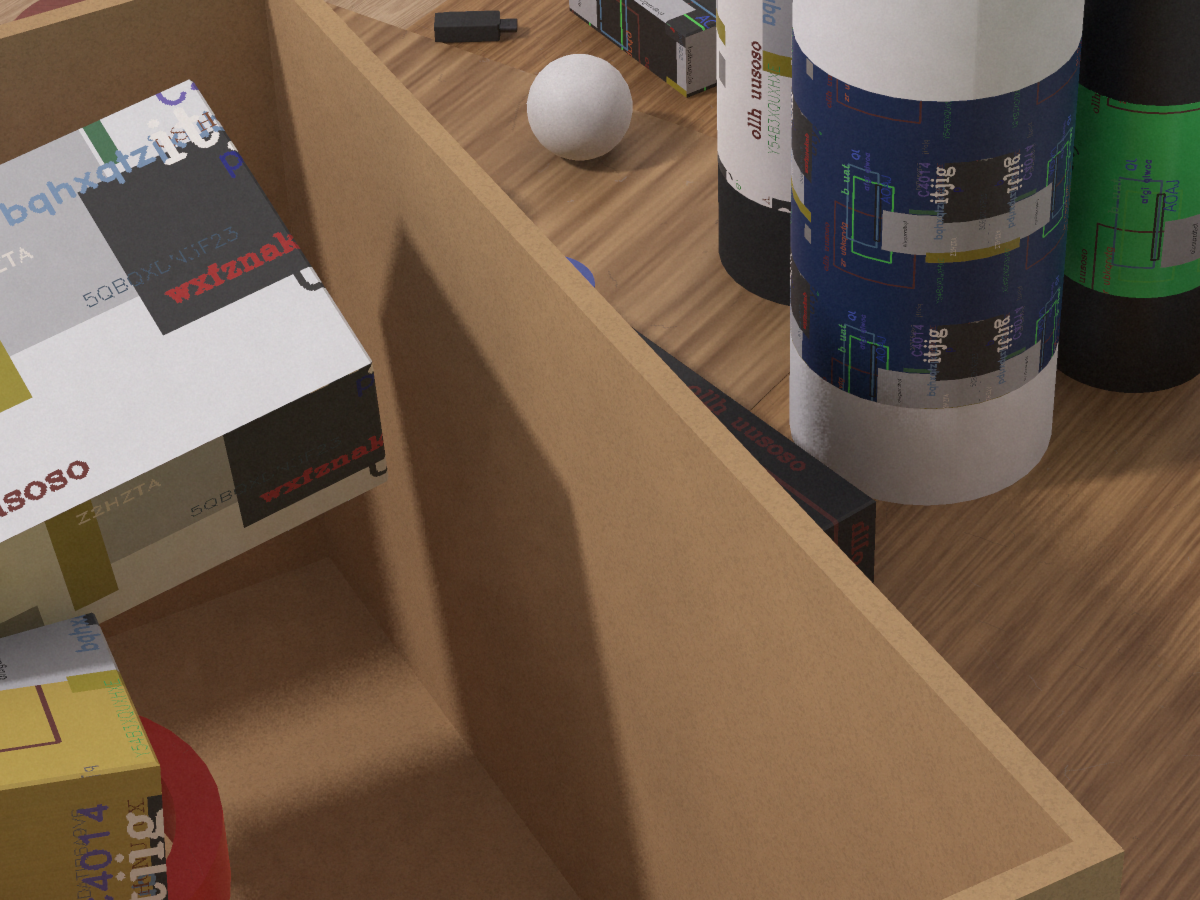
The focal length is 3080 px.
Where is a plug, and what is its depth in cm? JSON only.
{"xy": [471, 26], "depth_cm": 123.1}
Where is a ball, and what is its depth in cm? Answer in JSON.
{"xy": [579, 107], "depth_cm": 113.9}
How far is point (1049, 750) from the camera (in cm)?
91.3
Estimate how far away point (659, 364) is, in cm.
70.3
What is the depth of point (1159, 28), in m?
0.958
